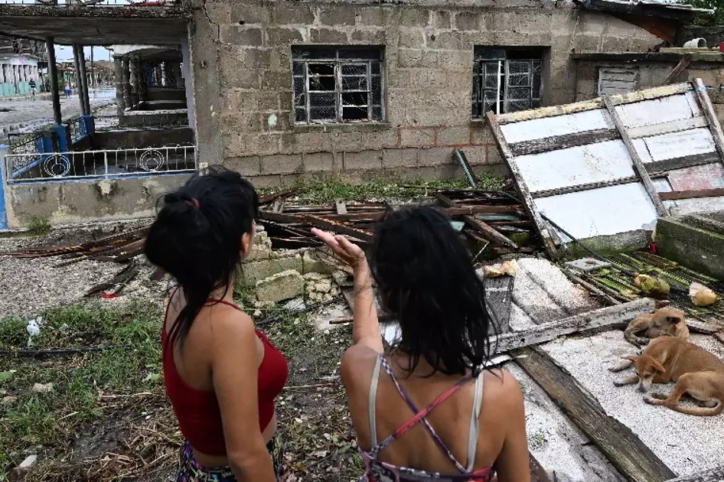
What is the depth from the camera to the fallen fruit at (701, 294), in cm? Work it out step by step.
Opposite edges: (688, 295), (718, 295)
Actual size across the view ≈ 26.4 cm
Size in the image = 718 - 688 = 30 px
Focal length ≈ 590 px
Distance = focal length × actual size / size in the image = 590 × 26.4 / 30 = 519.2 cm
